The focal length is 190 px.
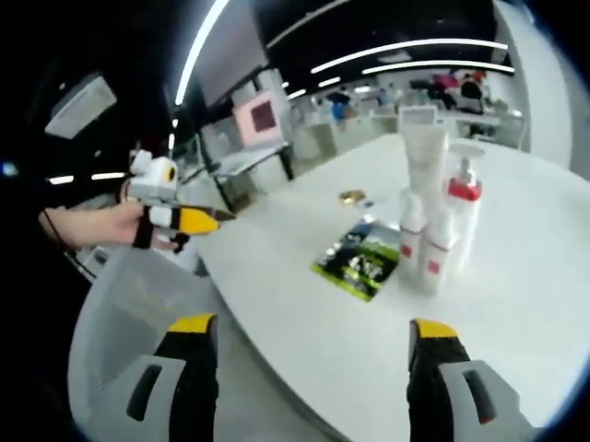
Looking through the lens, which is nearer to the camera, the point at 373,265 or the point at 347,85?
the point at 373,265

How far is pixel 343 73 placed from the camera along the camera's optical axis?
3.186 m

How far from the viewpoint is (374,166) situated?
0.619 m

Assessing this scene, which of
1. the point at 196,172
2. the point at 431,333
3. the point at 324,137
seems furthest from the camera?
the point at 324,137

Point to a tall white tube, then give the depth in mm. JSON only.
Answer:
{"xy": [422, 152], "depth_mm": 173}

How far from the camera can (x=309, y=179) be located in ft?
2.233

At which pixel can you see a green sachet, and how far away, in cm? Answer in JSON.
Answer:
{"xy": [361, 261], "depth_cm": 28.7}

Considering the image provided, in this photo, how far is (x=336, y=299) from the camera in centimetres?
24.7

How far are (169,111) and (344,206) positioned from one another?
1.493 metres

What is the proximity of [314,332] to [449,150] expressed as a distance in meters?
0.255

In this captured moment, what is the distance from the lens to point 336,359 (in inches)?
7.03

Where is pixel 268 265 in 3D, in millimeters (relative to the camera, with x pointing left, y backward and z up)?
(71, -348, -64)

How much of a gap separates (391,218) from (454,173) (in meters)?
0.203

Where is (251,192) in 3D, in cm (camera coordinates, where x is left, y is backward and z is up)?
(63.7, -212.3, 42.9)

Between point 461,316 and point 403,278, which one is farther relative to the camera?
point 403,278

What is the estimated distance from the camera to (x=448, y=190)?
6.49 inches

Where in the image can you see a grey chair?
(129, 312)

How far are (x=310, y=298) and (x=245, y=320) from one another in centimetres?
10.3

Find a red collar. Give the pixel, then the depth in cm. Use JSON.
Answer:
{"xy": [465, 191], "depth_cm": 14.7}

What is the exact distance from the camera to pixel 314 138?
3319 millimetres

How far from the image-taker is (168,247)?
0.872ft
